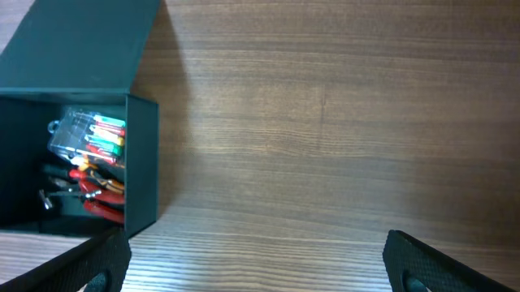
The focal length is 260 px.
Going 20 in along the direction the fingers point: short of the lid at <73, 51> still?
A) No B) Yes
A) No

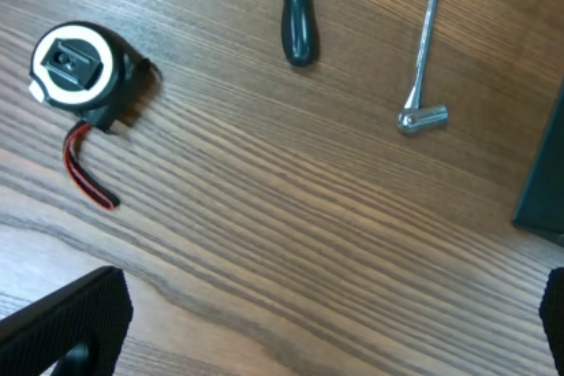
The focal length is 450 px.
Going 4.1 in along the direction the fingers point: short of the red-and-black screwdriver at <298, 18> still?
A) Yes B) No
A) Yes

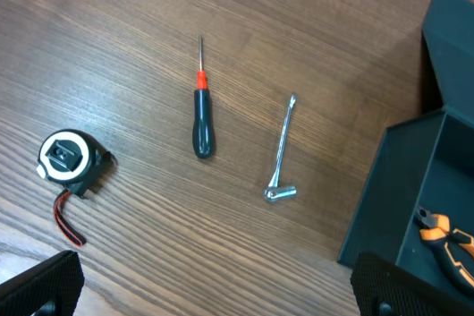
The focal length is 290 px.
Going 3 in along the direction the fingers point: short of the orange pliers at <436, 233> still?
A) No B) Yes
B) Yes

